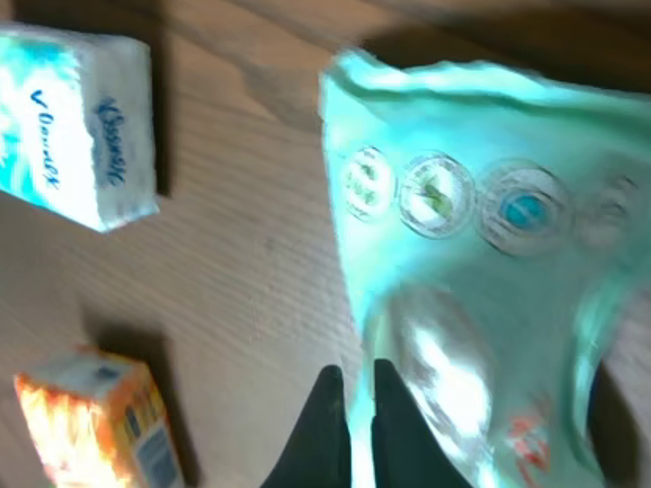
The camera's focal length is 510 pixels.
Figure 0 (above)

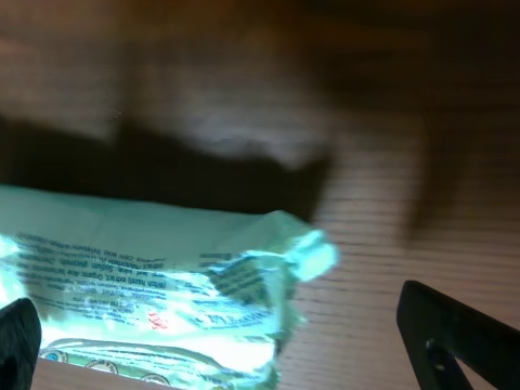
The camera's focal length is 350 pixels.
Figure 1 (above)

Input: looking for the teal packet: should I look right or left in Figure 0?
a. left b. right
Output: b.
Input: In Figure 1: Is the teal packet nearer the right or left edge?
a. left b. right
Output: a.
